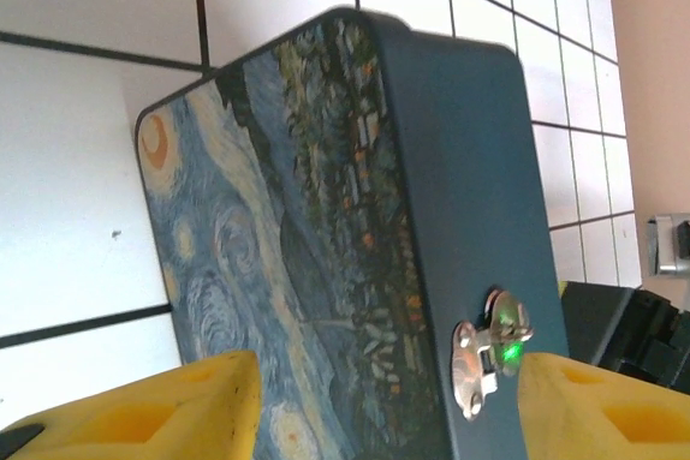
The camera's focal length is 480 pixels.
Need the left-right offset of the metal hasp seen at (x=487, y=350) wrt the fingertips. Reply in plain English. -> 2.5 cm right or so.
